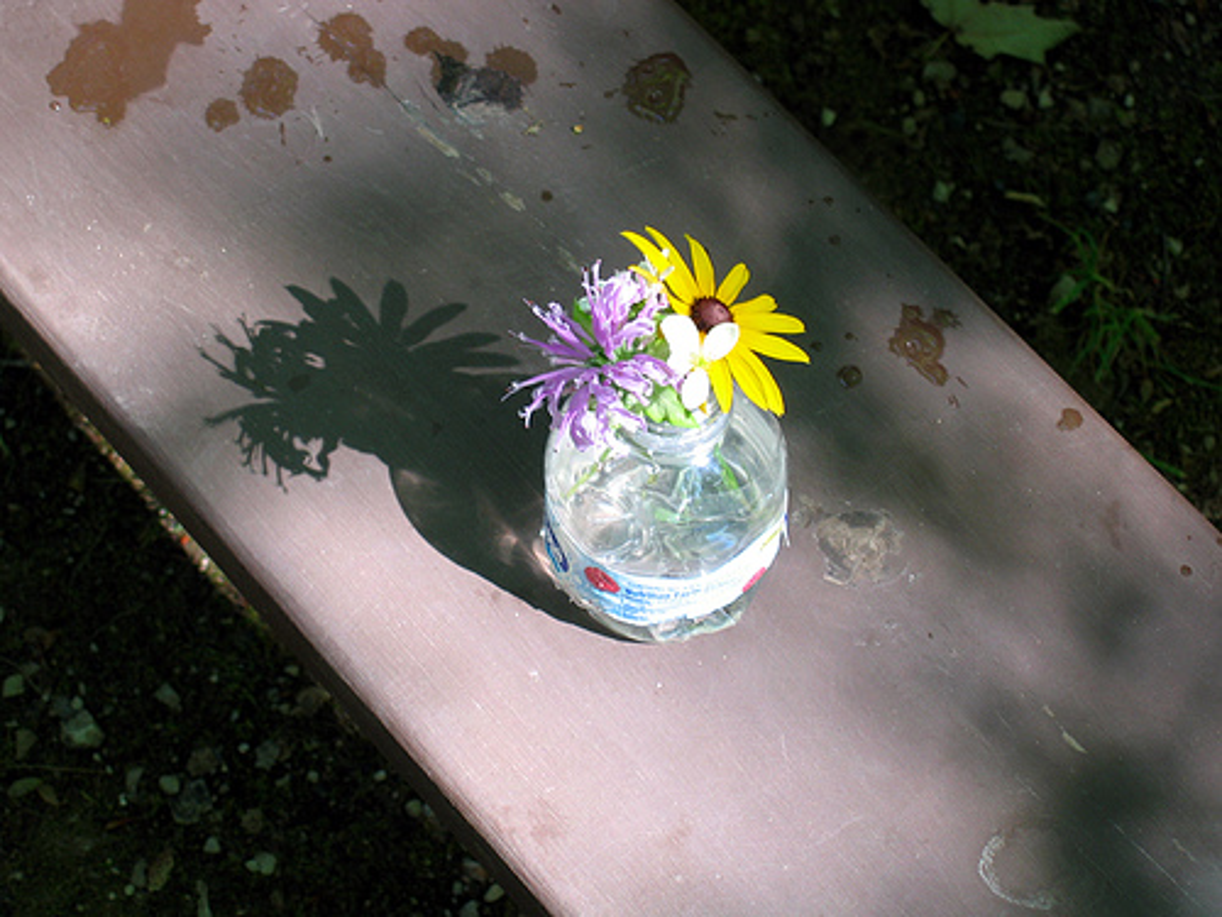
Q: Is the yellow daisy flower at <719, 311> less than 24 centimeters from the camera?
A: No.
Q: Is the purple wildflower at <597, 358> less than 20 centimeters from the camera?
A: No.
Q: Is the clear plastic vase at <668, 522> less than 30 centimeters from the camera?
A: No.
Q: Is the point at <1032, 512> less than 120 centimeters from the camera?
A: Yes.
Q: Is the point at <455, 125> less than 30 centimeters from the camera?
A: No.
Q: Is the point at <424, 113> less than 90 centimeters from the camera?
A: Yes.
